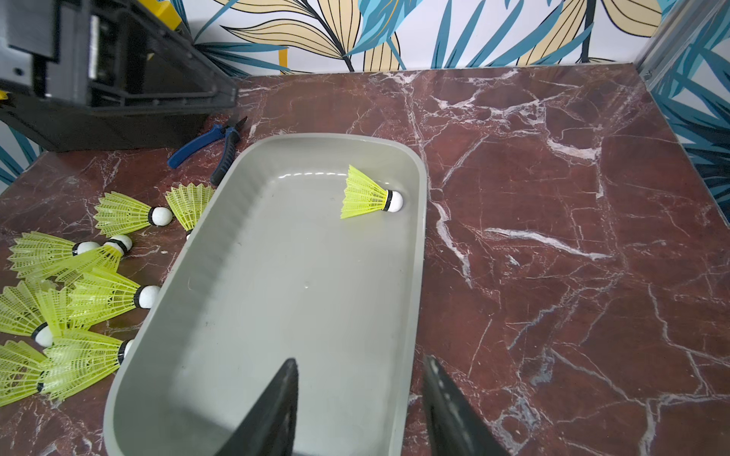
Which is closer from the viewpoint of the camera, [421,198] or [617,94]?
[421,198]

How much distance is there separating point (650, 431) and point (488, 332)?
0.438 ft

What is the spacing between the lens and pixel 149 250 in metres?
0.373

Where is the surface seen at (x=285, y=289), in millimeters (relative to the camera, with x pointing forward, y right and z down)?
(313, -89, 73)

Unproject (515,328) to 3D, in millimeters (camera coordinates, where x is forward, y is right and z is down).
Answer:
(263, 161, 99)

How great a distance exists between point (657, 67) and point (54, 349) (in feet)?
3.019

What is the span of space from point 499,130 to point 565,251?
195 millimetres

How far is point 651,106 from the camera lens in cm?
37.8

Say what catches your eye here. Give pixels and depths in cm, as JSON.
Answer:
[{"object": "wall", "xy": [426, 34], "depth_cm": 48.0}]

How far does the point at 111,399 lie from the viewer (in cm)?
22.1

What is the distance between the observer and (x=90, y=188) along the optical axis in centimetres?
45.7

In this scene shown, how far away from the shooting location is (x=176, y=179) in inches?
17.24

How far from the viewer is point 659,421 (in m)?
0.215

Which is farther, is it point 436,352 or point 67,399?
point 67,399

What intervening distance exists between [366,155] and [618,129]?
0.365m

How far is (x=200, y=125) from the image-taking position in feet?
1.613

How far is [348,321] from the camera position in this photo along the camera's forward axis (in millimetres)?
284

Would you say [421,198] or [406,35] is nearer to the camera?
[421,198]
